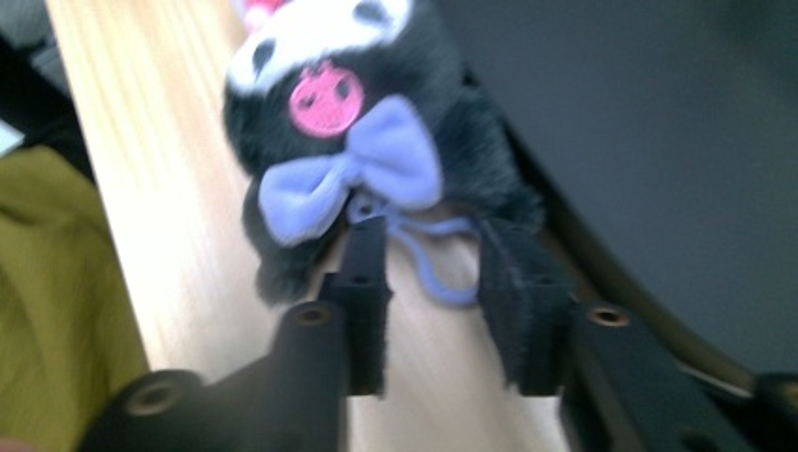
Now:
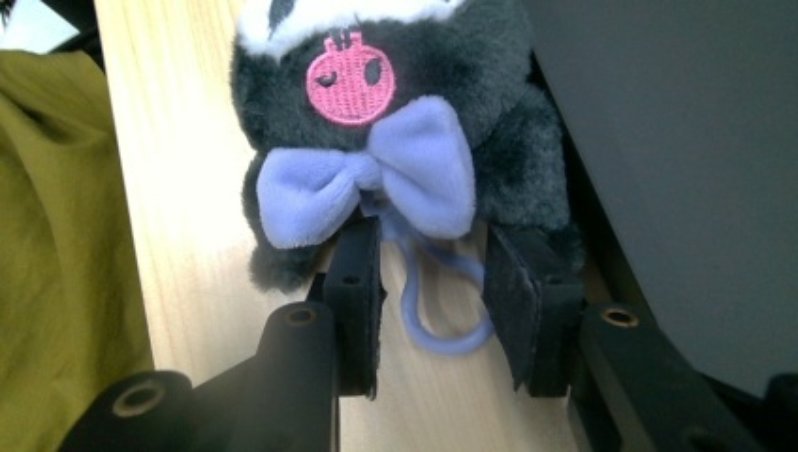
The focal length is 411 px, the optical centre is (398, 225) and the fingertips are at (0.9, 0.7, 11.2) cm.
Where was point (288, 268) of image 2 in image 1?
[292, 277]
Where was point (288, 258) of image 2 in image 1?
[291, 267]
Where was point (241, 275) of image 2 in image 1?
[244, 297]
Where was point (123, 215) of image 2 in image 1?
[103, 281]
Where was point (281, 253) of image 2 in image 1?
[284, 261]
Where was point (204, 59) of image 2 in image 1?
[180, 123]
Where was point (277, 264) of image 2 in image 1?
[281, 275]
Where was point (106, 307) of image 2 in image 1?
[91, 380]
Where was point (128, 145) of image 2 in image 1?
[114, 201]
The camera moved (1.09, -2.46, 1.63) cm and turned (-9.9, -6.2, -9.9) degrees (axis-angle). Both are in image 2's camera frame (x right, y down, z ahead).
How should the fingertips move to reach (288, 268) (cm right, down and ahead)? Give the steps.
Match in image 1: (292, 277)
Lens distortion: small
Without the rotation = (292, 277) rotated by (9.9, 6.2, 9.9) degrees = (337, 191)
Disparity in y = 191 - 268 = -77 px
Pixels from centre = 191 - 225 = -34 px
Depth = (focal length * move down - pixels from centre * move ahead) / disparity = (411 * (-2.46) - (-34) * 1.63) / (-77) = (-1011.06 - (-55.42)) / (-77) = -955.64 / (-77) = 12.4 cm
Right of the camera = (x - centre x) * depth / focal length = (288 - 398) * 12.4 / 411 = -3.3 cm
Down from the camera = (y - centre y) * depth / focal length = (268 - 225) * 12.4 / 411 = 1.3 cm
From the fingertips = (right, down, depth) - fingertips = (-3.3, 1.3, 12.4) - (0.9, 0.7, 11.2) = (-4.2, 0.6, 1.2) cm
Between the fingers? maybe
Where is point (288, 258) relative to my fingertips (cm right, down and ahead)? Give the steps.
Match in image 1: (291, 267)
Lens distortion: small
Without the rotation = (291, 267) rotated by (9.9, 6.2, 9.9) degrees = (338, 181)
Disparity in y = 181 - 258 = -77 px
Pixels from centre = 181 - 225 = -44 px
Depth = (focal length * move down - pixels from centre * move ahead) / disparity = (411 * (-2.46) - (-44) * 1.63) / (-77) = (-1011.06 - (-71.72)) / (-77) = -939.34 / (-77) = 12.2 cm
Right of the camera = (x - centre x) * depth / focal length = (288 - 398) * 12.2 / 411 = -3.3 cm
Down from the camera = (y - centre y) * depth / focal length = (258 - 225) * 12.2 / 411 = 1.0 cm
From the fingertips = (right, down, depth) - fingertips = (-3.3, 1.0, 12.2) - (0.9, 0.7, 11.2) = (-4.2, 0.3, 1.0) cm
Between the fingers? maybe
